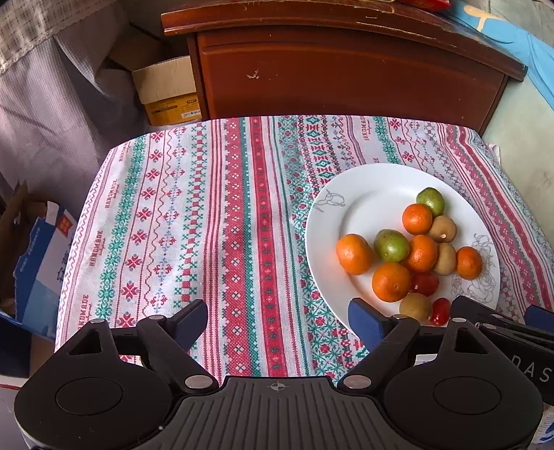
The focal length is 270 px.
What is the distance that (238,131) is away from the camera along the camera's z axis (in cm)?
31.0

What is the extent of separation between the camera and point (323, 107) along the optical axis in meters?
0.329

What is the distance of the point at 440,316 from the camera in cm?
17.6

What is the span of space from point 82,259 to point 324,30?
35.3 centimetres

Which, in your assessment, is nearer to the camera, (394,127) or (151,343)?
(151,343)

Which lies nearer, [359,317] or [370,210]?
[359,317]

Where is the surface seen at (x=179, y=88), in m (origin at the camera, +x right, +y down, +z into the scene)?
(-0.170, -0.240, 0.407)

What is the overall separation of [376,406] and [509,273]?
28.1 centimetres

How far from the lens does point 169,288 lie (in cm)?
20.8

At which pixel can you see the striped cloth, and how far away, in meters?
(205, 205), 0.265 meters

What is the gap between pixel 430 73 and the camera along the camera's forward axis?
0.894ft

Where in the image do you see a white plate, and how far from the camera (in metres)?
(369,190), 0.263 metres

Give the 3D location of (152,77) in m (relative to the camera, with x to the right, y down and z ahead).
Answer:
(-0.215, -0.258, 0.383)

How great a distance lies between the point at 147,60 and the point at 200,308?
21.34 inches

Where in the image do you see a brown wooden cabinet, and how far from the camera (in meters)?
[350,68], 0.279 meters

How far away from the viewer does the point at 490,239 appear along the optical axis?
22.3 centimetres

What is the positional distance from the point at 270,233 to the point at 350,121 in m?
0.190

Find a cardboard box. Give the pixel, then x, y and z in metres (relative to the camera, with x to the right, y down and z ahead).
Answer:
[166, 89], at (-0.193, -0.239, 0.404)

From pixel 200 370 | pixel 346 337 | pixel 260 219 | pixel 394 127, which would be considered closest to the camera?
pixel 200 370

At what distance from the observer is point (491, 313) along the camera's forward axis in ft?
0.352

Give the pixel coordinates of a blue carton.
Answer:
[43,249]

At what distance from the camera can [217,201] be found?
268 millimetres
